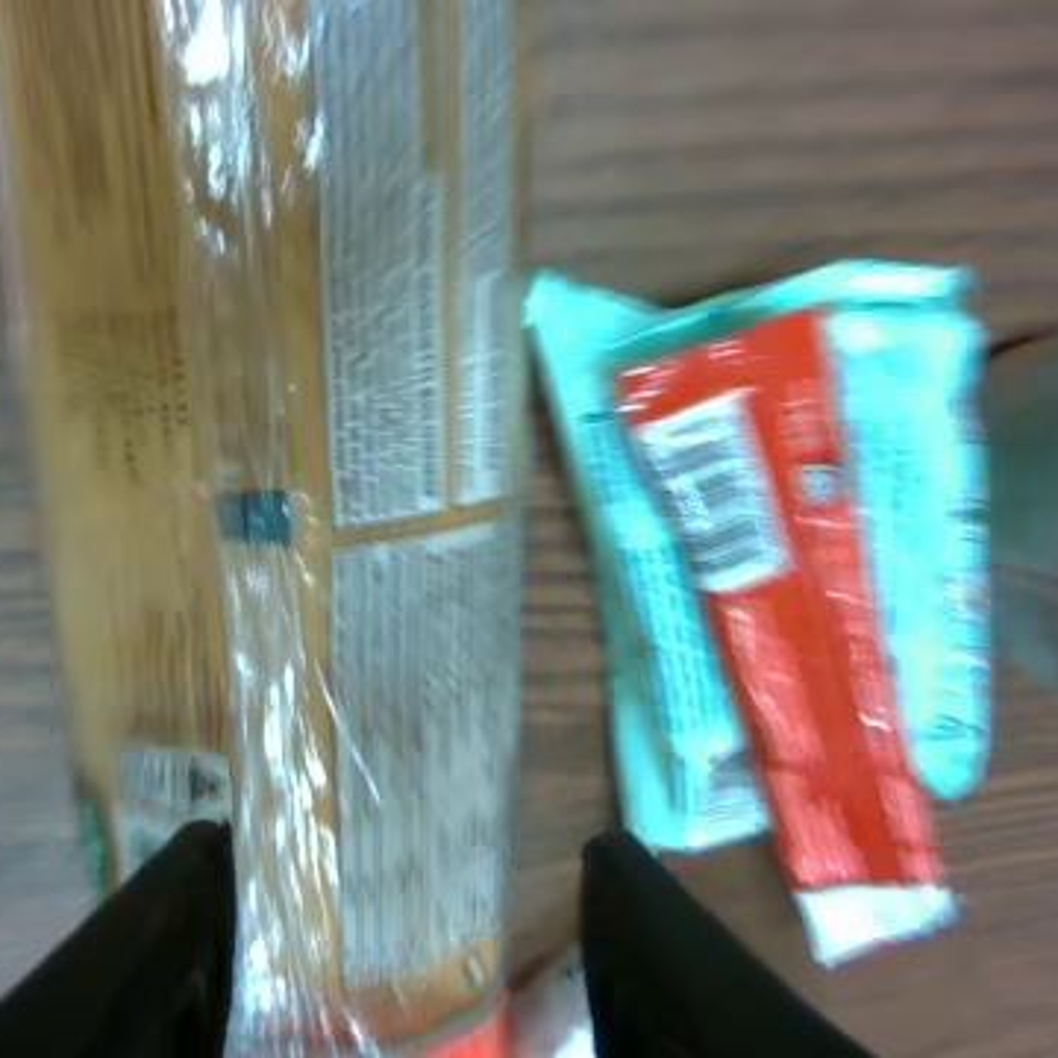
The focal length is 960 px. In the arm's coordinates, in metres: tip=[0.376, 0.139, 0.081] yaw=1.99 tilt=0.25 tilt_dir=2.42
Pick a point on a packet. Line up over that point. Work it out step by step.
Packet: at (730, 409)
Where the gripper would land: (335, 635)
Offset right in the picture ~ 0.063 m
Offset up in the picture ~ 0.033 m
Picture right, in the arm's axes = (cos(yaw), sin(yaw)) = (cos(1.99), sin(1.99)) = (-0.407, 0.913)
Picture up, in the arm's axes = (-sin(yaw), cos(yaw)) = (-0.913, -0.407)
Move = offset right * picture right + offset up * picture up = 0.063 * (-0.407, 0.913) + 0.033 * (-0.913, -0.407) = (-0.056, 0.044) m
Goal = tip + move = (0.376, 0.139) + (-0.056, 0.044) = (0.320, 0.183) m
Length of the move = sqrt((-0.056)**2 + 0.044**2) = 0.071 m
Lined up before moving (within 0.02 m)? 0.071 >= 0.02, so no
